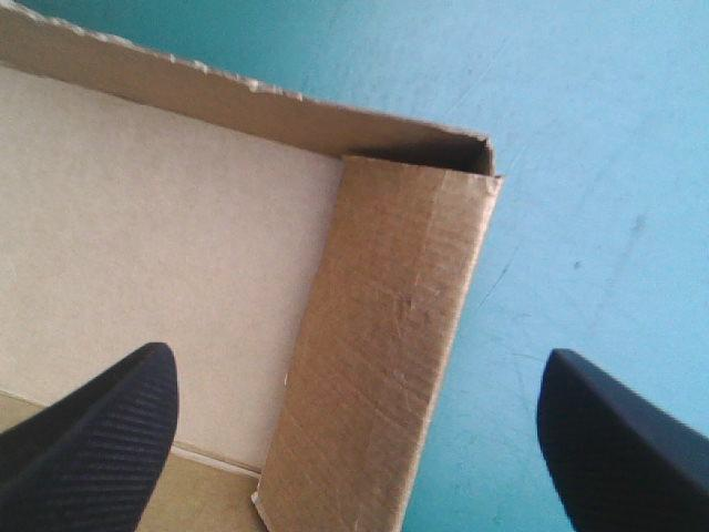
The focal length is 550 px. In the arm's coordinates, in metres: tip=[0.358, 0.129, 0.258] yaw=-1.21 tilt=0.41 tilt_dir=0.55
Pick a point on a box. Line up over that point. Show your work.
Box: at (237, 221)
Where the gripper would land: (373, 332)
Error right in the image ~ -0.077 m
Error up in the image ~ 0.047 m
Image right, in the arm's axes = (cos(yaw), sin(yaw)) = (cos(-1.21), sin(-1.21)) = (0.353, -0.936)
Image up, in the arm's axes = (-sin(yaw), cos(yaw)) = (0.936, 0.353)
Move = error right * image right + error up * image up = -0.077 * (0.353, -0.936) + 0.047 * (0.936, 0.353) = (0.017, 0.089) m
New position = tip + move = (0.358, 0.129) + (0.017, 0.089) = (0.375, 0.218) m
Length of the move = sqrt(0.017**2 + 0.089**2) = 0.091 m
Lined up to begin with (within 0.02 m)? 0.091 >= 0.02, so no
